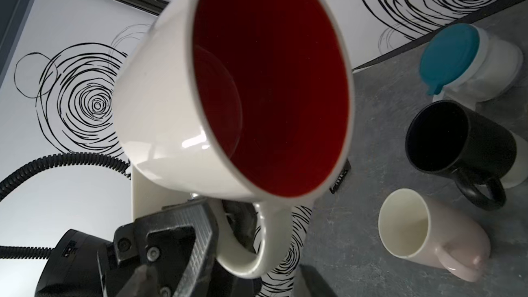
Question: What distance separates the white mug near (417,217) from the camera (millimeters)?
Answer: 367 mm.

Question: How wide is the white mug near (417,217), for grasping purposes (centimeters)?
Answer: 7.0 cm.

